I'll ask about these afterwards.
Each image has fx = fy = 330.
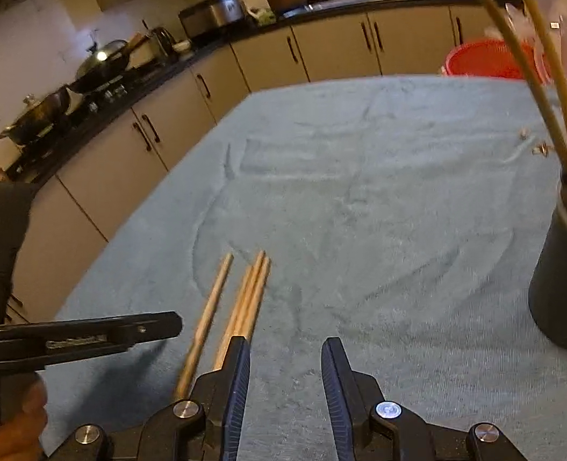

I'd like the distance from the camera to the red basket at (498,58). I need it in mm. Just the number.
705

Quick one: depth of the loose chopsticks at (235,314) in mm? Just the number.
253

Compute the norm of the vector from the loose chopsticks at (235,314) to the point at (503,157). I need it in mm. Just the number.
318

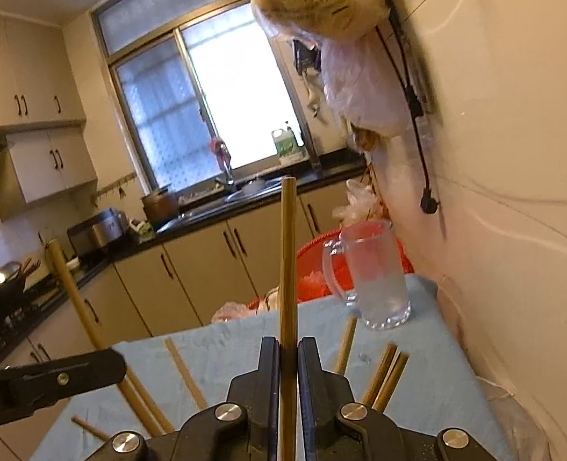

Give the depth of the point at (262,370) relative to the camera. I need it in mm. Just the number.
95

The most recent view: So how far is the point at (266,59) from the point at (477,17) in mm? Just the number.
1930

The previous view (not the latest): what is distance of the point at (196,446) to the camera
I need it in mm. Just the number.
63

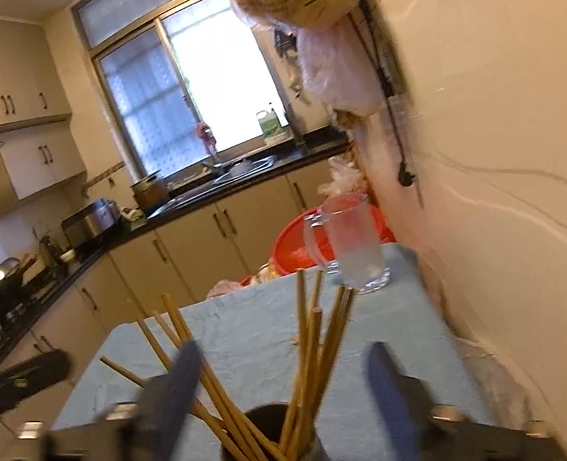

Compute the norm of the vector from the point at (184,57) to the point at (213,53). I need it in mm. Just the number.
200

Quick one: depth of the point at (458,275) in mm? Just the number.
600

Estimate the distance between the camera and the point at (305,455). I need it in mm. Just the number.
198

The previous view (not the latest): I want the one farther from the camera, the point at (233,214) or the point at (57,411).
point at (233,214)

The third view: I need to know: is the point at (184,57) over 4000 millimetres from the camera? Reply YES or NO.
NO

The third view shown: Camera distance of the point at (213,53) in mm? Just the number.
1946

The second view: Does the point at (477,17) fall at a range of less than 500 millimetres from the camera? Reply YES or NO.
YES

